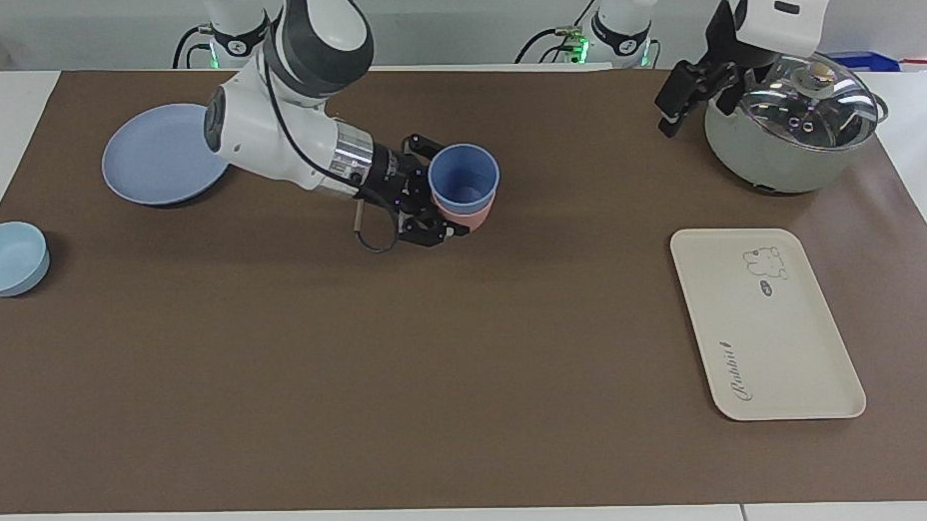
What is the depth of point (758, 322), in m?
0.94
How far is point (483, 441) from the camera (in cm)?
83.6
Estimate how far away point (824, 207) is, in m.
1.07
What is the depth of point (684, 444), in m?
0.83
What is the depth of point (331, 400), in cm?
86.0
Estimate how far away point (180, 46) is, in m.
1.44
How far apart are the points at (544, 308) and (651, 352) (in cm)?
16.7
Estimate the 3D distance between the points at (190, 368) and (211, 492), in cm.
17.4
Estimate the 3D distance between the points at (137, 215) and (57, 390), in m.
0.29
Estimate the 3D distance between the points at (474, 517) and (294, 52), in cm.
60.8
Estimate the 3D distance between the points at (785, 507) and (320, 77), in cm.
79.3
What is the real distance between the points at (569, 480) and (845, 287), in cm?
55.8
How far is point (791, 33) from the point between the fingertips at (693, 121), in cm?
20.6
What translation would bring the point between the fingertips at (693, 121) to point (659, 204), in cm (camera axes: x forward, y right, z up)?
34.3, 8.5, -10.6
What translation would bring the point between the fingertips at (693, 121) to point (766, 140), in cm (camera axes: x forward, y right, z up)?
28.4, 23.9, 0.0
